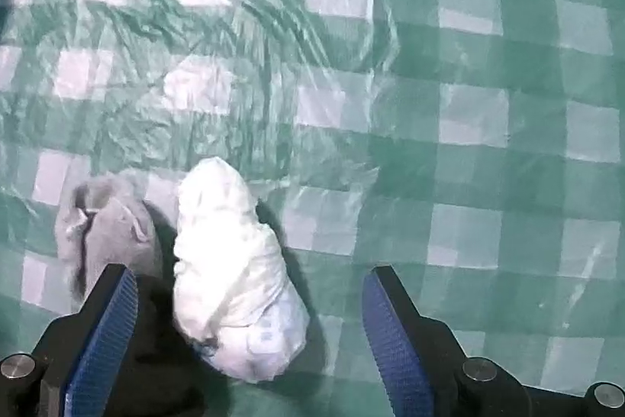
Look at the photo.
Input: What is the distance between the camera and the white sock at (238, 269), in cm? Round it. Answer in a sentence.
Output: From where the picture was taken, the white sock at (238, 269) is about 18 cm away.
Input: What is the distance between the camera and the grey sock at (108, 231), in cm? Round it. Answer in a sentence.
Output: From where the picture was taken, the grey sock at (108, 231) is about 19 cm away.
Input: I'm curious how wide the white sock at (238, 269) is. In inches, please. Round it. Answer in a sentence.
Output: In reality, the white sock at (238, 269) is 2 in wide.
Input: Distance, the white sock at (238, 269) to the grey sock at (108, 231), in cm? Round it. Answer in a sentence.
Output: distance from the white sock at (238, 269) to the grey sock at (108, 231) is roughly 6 cm
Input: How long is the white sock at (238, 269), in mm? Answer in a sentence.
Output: End to end, the white sock at (238, 269) spans about 91 mm.
